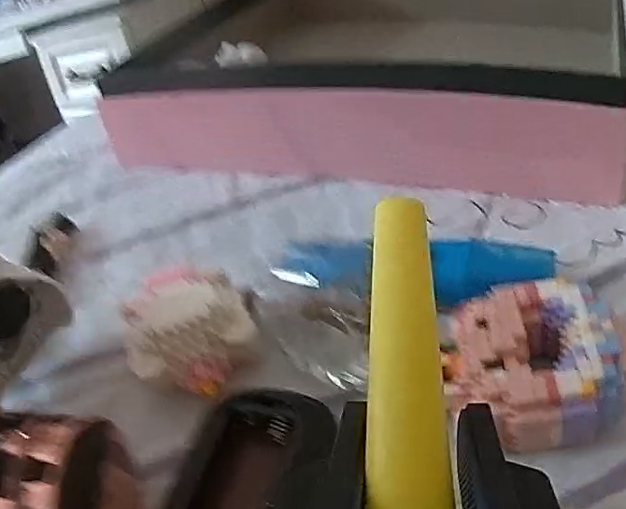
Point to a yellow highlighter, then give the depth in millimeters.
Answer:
(401, 348), 105 millimeters

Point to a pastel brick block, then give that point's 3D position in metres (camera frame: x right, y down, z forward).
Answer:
[536,358], at (0.059, 0.028, 0.144)

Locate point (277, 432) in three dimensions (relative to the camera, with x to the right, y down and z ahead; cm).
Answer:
(-1.1, 5.0, 15.9)

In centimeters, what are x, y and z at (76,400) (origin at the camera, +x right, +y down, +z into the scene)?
(-8.8, 5.1, 19.4)

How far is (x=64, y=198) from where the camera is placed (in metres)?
0.320

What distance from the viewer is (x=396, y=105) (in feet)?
0.773

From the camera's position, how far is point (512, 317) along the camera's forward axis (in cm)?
15.4

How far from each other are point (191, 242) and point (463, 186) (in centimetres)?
12.4

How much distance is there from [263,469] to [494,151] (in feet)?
0.512

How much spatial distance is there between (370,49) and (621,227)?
0.251 metres

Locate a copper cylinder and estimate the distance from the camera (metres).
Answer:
(32, 498), 0.123 metres

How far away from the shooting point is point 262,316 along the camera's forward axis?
0.190m

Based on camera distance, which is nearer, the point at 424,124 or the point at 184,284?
the point at 184,284

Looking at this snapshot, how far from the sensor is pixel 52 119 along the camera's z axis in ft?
7.080

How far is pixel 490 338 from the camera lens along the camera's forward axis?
5.98 inches

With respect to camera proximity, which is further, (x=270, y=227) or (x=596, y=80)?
(x=270, y=227)

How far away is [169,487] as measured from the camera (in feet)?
0.523

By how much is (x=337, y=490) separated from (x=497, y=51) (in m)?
0.351

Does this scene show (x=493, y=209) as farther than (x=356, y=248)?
Yes

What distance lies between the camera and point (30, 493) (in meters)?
0.124
